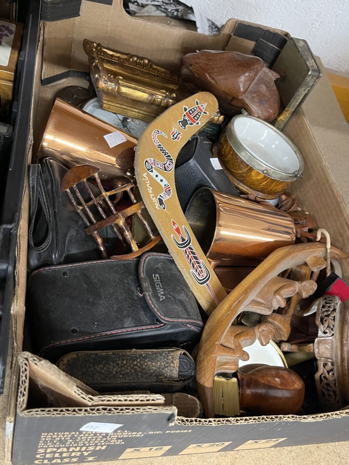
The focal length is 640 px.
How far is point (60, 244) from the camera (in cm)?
66.1
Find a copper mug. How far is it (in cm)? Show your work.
Location: (237, 227)
Edge pixels: (185, 215), (295, 240)
Apparent size = √((295 - 185)² + (240 - 215)²) = 113 px
Physical size ≈ 13.4 cm
Distance from the camera = focal length · physical size / apparent size = 640 · 13.4 / 113 = 75.9 cm
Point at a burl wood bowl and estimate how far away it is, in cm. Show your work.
Location: (258, 157)
Edge pixels: (226, 129), (291, 182)
Apparent size = √((291 - 226)² + (182 - 129)²) = 84 px
Physical size ≈ 10.8 cm
Distance from the camera = focal length · physical size / apparent size = 640 · 10.8 / 84 = 82.3 cm
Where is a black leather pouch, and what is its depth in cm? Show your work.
Location: (111, 306)
Edge pixels: (26, 308), (196, 304)
Apparent size = √((196 - 26)² + (308 - 304)²) = 170 px
Physical size ≈ 17.0 cm
Distance from the camera = focal length · physical size / apparent size = 640 · 17.0 / 170 = 64.0 cm
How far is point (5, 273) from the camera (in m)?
0.54
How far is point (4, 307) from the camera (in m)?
0.53
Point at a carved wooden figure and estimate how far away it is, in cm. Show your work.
Location: (253, 300)
Edge pixels: (198, 392), (308, 243)
Apparent size = √((308 - 198)² + (392 - 243)²) = 185 px
Physical size ≈ 19.6 cm
Distance from the camera = focal length · physical size / apparent size = 640 · 19.6 / 185 = 67.8 cm
